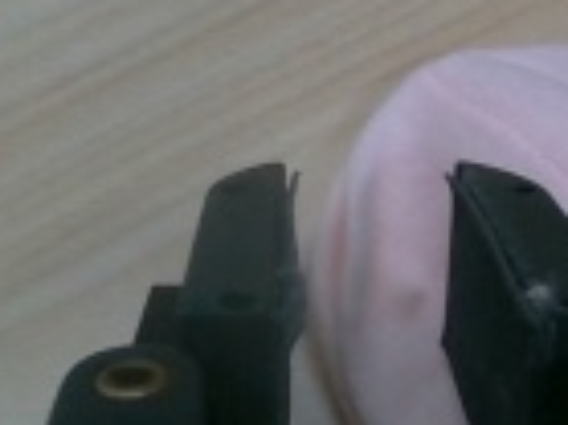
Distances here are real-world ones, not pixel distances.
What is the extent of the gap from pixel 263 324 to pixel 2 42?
8.2 centimetres

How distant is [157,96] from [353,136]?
30 millimetres

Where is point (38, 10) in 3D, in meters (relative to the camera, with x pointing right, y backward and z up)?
(-0.038, -0.138, 0.032)

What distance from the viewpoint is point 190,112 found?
0.434 ft

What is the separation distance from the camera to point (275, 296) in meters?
0.075

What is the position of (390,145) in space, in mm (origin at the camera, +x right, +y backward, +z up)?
(13, -110, 8)

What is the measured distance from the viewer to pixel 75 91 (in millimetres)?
132

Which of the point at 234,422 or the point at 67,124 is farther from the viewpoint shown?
the point at 67,124

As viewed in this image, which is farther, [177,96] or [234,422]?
[177,96]

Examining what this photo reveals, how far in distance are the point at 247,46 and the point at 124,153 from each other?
27 millimetres

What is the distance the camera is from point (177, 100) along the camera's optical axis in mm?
133

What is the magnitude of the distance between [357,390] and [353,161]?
34 mm

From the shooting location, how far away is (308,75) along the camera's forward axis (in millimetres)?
137

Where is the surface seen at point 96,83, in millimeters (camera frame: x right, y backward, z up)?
(-28, -133, 19)

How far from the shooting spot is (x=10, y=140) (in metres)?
0.127

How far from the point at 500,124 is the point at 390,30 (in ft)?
0.130

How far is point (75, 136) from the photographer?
0.421 ft

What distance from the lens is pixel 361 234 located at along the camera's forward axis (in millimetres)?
101

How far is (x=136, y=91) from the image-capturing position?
13.3 centimetres
